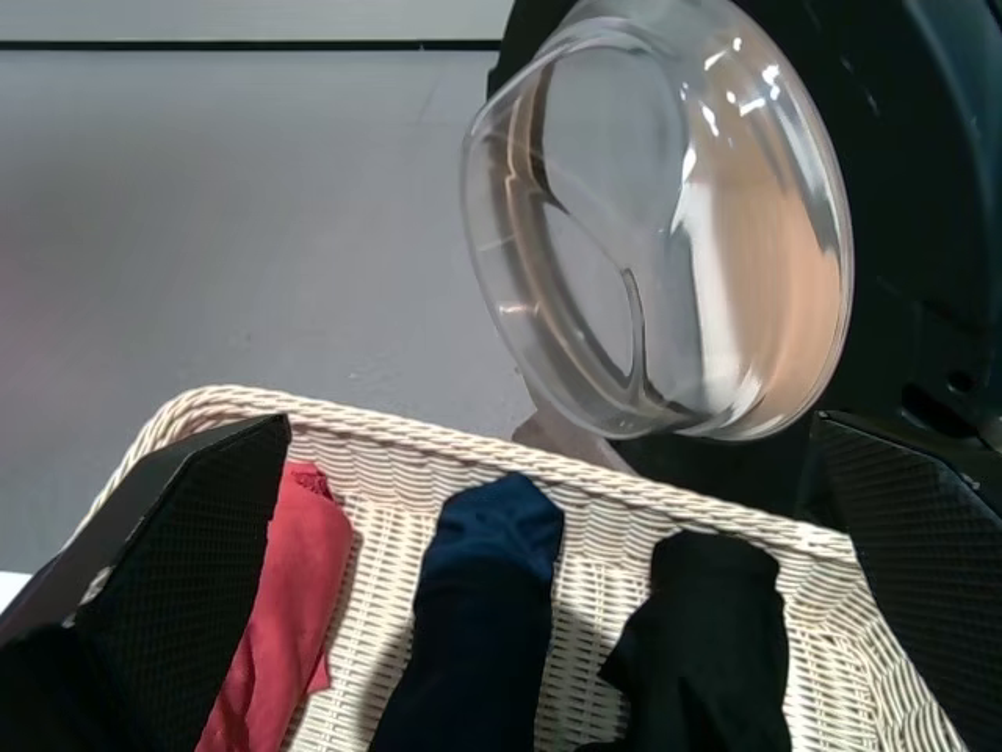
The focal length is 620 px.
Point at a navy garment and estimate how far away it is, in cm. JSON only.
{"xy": [464, 696], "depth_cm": 28.3}
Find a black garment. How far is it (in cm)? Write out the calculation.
Location: (697, 661)
Opposite edges: (619, 642), (786, 642)
Apparent size = 786 - 619 = 167 px
Real size ≈ 8.5 cm
Distance from the camera = focal length · real size / apparent size = 620 · 8.5 / 167 = 31.6 cm
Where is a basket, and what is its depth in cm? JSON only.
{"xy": [857, 696], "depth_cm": 34.6}
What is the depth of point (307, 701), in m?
0.320
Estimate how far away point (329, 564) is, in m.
0.331
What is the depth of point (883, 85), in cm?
24.2
